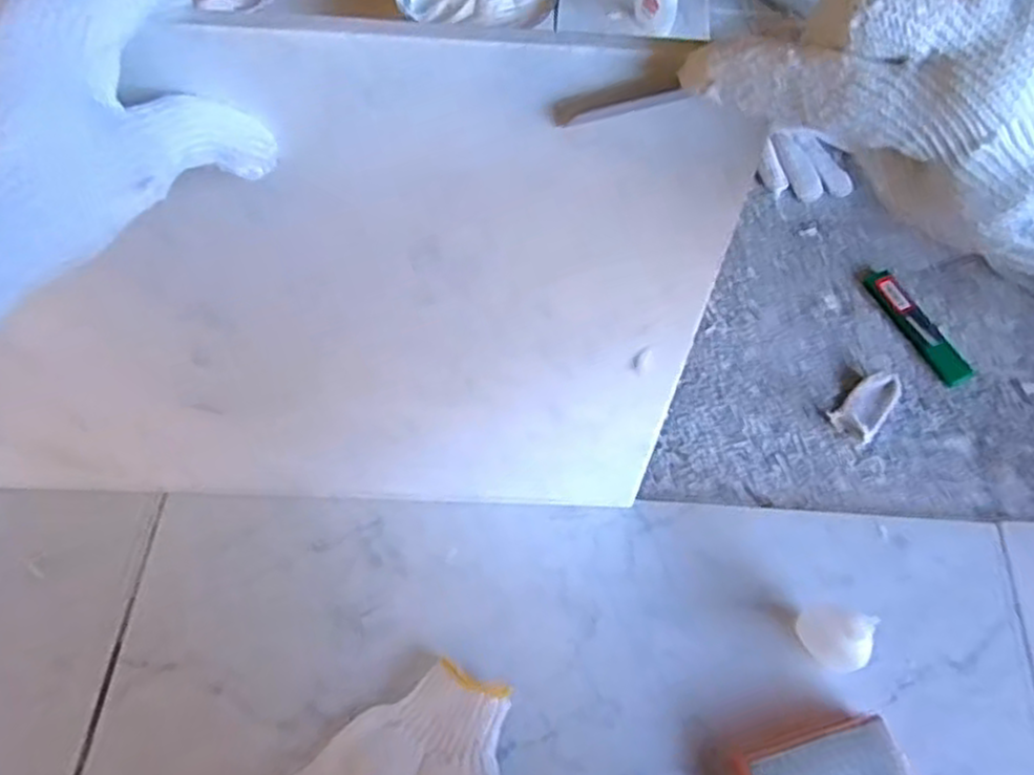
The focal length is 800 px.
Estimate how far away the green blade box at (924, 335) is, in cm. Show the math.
Edge pixels: (869, 271), (963, 382)
Physical size: about 12.6 cm
Size in pixels = sqrt((963 - 869)^2 + (382 - 271)^2) = 145 px
Distance = focal length * physical size / size in pixels = 800 * 12.6 / 145 = 69.5 cm
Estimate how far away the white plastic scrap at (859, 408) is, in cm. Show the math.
Edge pixels: (897, 375), (841, 433)
Physical size: about 6.5 cm
Size in pixels = sqrt((897 - 841)^2 + (433 - 375)^2) = 81 px
Distance = focal length * physical size / size in pixels = 800 * 6.5 / 81 = 64.2 cm
